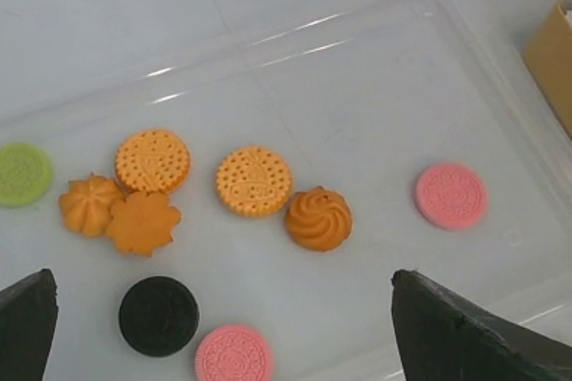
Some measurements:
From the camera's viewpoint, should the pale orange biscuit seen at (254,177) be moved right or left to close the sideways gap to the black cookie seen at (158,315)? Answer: left
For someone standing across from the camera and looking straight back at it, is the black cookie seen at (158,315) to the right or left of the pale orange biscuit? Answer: right
